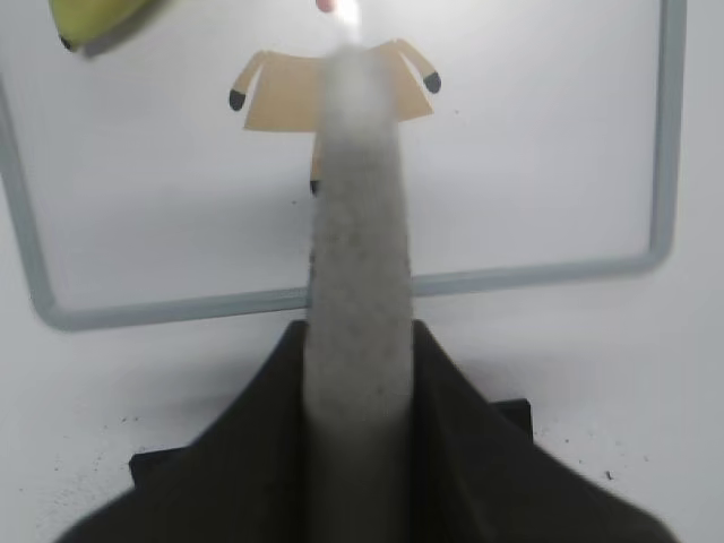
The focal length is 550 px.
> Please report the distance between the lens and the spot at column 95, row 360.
21.4 centimetres
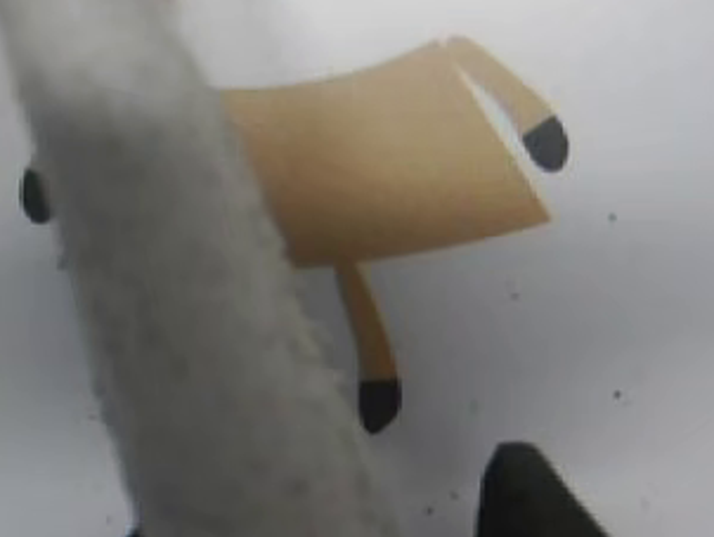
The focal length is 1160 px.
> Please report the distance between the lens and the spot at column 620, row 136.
13.9 centimetres
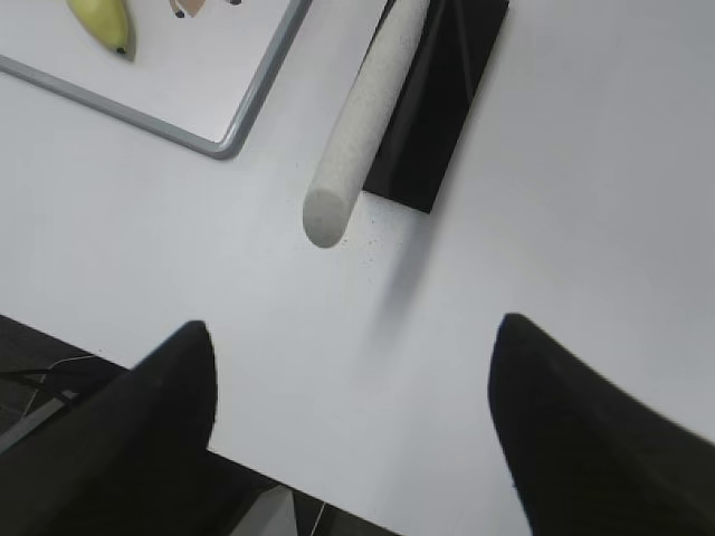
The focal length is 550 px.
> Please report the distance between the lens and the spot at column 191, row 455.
10.6 centimetres
